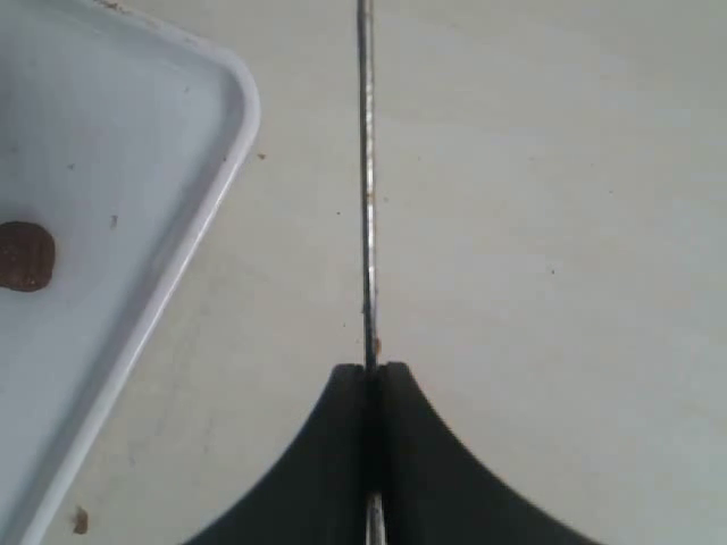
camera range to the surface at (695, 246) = 8.6 inches.
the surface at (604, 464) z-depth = 8.3 inches.
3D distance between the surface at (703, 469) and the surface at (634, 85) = 5.9 inches.
